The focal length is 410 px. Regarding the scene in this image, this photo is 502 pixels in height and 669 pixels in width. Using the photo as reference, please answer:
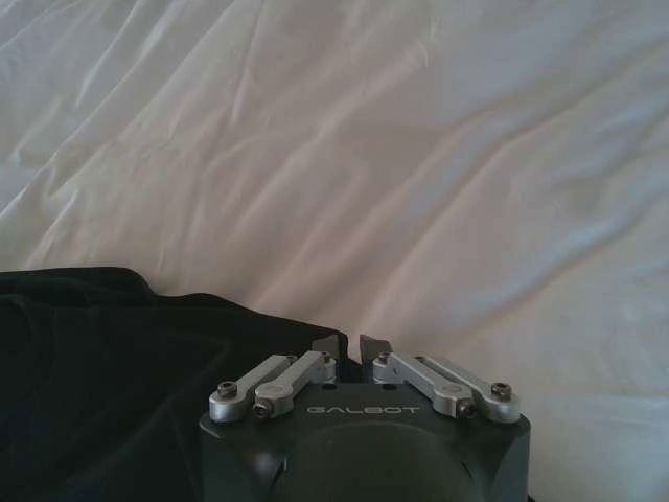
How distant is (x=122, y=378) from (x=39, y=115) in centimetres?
36.3

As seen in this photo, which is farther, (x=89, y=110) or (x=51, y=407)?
(x=89, y=110)

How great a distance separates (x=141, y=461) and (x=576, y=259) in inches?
11.25

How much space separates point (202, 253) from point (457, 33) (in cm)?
29.3

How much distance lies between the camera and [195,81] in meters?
0.409

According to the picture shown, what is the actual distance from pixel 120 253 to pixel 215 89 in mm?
183

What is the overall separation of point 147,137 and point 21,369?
227mm

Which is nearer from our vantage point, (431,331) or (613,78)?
(431,331)

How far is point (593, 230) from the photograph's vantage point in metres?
0.265

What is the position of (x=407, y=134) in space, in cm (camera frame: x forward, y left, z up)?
(32.5, -6.1, 9.5)

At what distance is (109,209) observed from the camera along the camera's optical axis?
350mm

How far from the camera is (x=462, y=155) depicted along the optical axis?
1.011ft

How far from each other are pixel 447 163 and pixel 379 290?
11.2 cm

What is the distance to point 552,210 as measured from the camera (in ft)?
0.908

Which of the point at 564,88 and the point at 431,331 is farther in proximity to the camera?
the point at 564,88

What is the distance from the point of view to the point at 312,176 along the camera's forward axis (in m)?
0.321

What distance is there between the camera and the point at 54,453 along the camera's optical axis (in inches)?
9.26

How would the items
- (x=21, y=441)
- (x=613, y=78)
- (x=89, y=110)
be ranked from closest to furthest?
(x=21, y=441), (x=613, y=78), (x=89, y=110)

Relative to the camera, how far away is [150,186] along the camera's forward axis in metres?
0.353

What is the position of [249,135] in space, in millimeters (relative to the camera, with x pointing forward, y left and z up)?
(358, 71, 104)

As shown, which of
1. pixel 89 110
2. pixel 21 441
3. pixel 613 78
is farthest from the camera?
pixel 89 110

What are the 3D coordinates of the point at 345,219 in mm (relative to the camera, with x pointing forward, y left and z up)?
(300, -11, 26)

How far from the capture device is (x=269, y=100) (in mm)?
373
